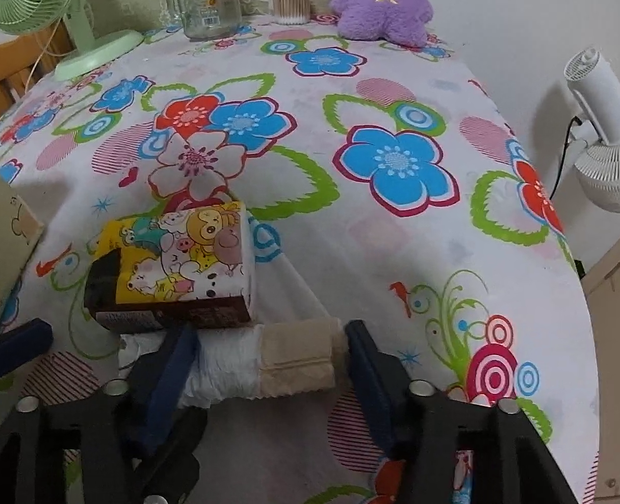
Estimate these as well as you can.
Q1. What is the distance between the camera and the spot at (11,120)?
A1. I'd say 27.9 cm.

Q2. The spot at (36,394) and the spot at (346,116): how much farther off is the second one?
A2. Depth difference is 12.0 cm.

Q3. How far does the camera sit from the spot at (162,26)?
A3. 43.2 cm.

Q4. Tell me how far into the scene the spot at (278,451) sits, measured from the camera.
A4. Somewhere near 10.2 cm.

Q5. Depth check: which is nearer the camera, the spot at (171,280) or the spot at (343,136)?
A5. The spot at (171,280) is nearer.

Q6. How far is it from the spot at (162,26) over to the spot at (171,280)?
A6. Just about 58.2 cm.

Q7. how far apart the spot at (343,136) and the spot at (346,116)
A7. About 2.8 cm apart.

